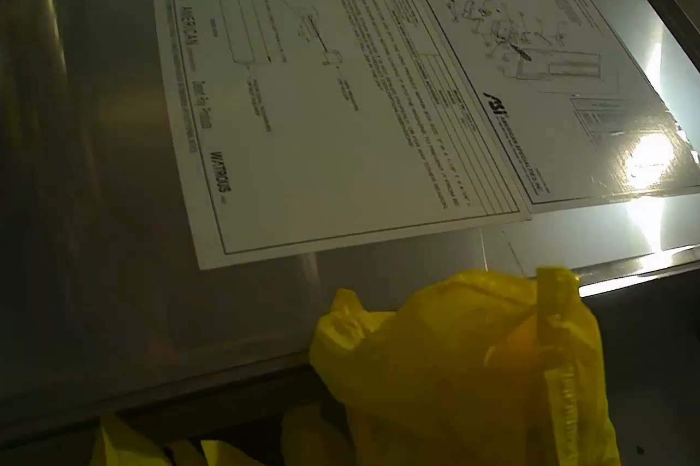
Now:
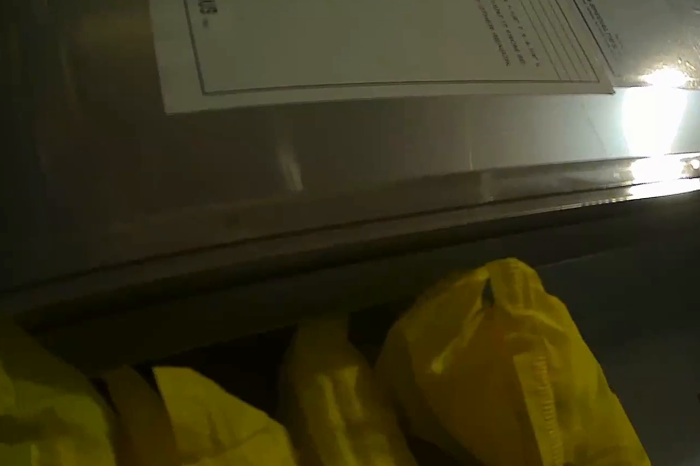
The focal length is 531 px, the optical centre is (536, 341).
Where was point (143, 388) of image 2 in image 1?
[194, 454]
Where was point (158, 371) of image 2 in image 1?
[204, 443]
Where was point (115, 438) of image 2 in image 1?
out of view
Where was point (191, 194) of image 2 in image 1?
[222, 325]
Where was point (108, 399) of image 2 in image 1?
[173, 461]
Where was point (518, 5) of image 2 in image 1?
[457, 157]
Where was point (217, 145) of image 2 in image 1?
[237, 290]
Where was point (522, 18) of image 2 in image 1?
[459, 168]
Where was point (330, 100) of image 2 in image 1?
[314, 251]
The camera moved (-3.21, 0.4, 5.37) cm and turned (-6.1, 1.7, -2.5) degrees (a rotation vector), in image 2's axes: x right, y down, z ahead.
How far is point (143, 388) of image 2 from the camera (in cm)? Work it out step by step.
Same point in image 1: (194, 454)
Lens distortion: too large to triangulate
Estimated depth: about 8.6 cm
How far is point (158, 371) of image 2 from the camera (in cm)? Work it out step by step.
Same point in image 1: (204, 443)
Lens distortion: too large to triangulate
Estimated depth: about 8.1 cm
